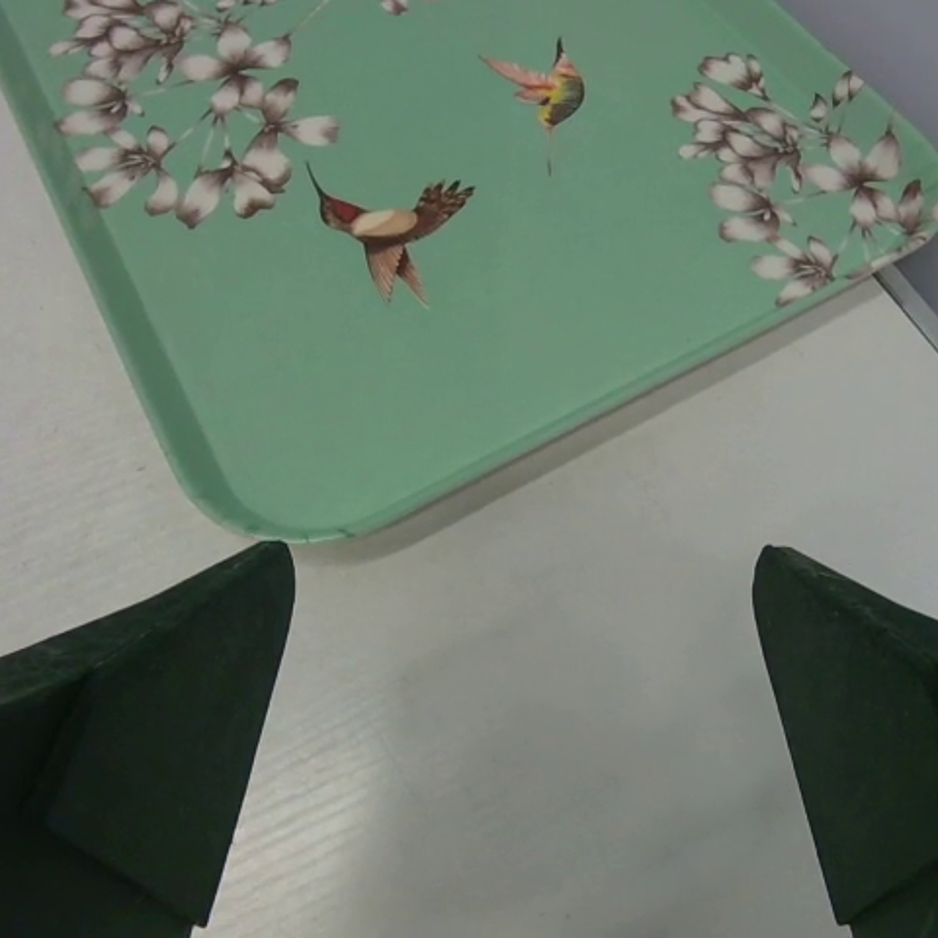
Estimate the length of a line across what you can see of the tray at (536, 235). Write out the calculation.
True size ~ 28.2 cm
Edge pixels: (86, 270), (872, 270)
Size in pixels = 872 - 86 = 786 px
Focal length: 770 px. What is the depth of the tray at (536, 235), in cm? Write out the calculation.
Depth = focal length * true size / size in pixels = 770 * 28.2 / 786 = 27.6 cm
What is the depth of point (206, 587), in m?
0.115
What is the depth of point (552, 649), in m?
0.228
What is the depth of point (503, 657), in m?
0.226
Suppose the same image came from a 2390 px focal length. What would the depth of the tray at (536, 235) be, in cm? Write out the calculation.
Depth = focal length * true size / size in pixels = 2390 * 28.2 / 786 = 85.7 cm
